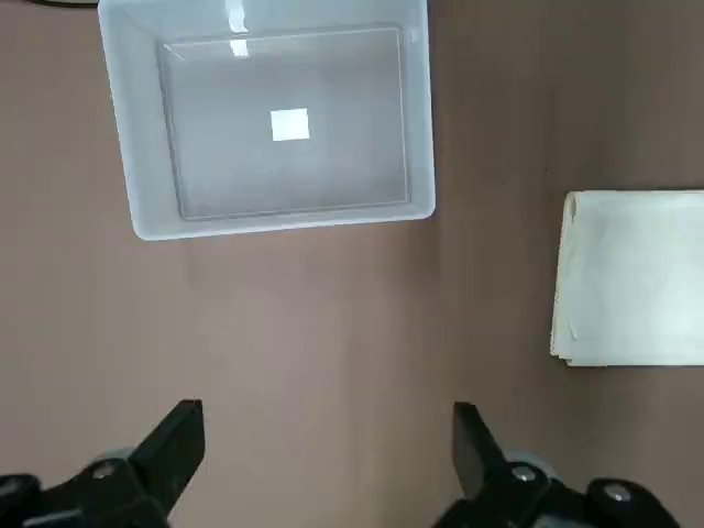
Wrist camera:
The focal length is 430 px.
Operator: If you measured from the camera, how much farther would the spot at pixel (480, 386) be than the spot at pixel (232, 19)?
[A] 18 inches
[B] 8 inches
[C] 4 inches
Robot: [C] 4 inches
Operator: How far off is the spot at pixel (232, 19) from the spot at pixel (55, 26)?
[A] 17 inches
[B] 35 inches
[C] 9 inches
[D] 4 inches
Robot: [C] 9 inches
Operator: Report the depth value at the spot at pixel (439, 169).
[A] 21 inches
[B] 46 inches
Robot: [A] 21 inches
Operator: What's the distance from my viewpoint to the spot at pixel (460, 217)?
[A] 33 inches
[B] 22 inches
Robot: [B] 22 inches
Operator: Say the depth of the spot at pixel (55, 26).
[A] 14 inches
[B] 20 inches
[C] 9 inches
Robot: [B] 20 inches
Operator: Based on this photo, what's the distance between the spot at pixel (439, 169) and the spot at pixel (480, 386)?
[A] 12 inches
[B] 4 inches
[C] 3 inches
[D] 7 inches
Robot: [A] 12 inches
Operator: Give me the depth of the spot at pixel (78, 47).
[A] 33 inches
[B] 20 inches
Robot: [B] 20 inches
